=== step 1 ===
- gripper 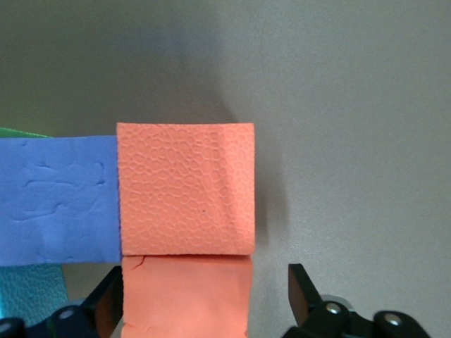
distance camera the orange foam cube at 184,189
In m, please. 0.119 m
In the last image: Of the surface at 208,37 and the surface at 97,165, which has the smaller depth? The surface at 97,165
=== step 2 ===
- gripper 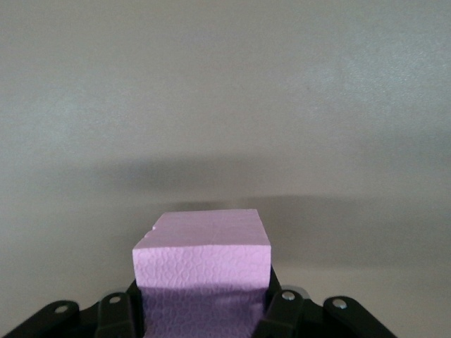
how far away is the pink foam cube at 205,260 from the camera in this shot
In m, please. 0.112 m
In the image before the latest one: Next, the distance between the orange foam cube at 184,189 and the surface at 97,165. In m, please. 0.042 m
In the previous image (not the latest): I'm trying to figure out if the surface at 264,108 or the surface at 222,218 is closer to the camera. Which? The surface at 222,218
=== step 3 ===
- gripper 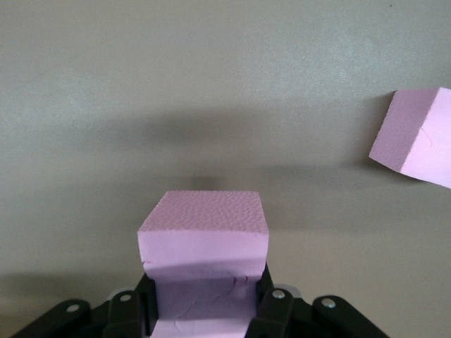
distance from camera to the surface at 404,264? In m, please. 0.257 m
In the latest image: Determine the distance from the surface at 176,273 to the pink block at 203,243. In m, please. 0.020 m
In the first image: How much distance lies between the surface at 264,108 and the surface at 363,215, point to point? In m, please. 0.099 m
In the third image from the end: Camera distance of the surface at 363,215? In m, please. 0.184 m
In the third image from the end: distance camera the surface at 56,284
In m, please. 0.174 m
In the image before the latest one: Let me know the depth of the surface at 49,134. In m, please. 0.266 m
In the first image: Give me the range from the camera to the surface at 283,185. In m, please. 0.183 m
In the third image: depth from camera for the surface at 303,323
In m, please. 0.103 m
